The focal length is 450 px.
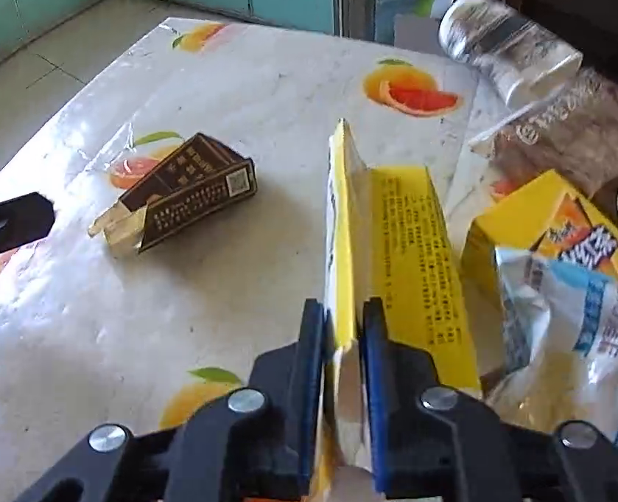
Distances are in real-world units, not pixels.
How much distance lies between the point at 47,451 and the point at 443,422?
19.0 cm

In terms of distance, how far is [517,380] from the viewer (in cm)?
13.7

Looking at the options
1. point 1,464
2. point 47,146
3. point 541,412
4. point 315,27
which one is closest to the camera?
point 541,412

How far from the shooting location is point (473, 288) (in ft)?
0.68

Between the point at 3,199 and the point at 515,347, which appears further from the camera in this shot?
the point at 3,199

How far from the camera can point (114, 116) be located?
307mm

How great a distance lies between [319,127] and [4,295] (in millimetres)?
223

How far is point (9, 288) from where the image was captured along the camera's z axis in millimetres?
227

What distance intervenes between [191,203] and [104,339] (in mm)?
82

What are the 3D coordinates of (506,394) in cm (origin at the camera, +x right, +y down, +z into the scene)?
(6.5, 5.0, 13.9)

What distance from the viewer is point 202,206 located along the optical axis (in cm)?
22.9

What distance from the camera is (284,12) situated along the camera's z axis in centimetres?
111.6

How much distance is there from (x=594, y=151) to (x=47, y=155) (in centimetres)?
36.1

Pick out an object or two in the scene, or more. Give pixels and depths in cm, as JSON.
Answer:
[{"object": "blue-white pouch", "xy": [591, 333], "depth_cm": 13.1}, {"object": "orange carton", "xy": [539, 222], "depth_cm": 17.9}]

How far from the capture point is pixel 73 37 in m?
1.37

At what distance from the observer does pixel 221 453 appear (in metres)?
0.07

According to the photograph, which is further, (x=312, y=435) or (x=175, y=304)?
(x=175, y=304)

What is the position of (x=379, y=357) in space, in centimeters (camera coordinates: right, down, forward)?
(1.5, 2.2, 9.3)
